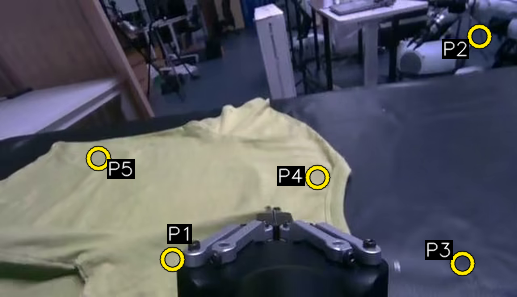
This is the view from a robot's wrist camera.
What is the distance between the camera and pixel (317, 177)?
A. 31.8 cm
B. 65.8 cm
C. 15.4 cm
A. 31.8 cm

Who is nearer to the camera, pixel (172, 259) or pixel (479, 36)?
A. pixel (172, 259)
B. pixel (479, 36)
A. pixel (172, 259)

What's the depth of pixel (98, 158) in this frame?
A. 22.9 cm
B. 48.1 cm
B. 48.1 cm

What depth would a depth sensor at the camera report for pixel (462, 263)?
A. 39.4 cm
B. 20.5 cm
B. 20.5 cm

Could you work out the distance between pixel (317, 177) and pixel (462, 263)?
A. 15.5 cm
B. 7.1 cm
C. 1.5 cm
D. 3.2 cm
A. 15.5 cm

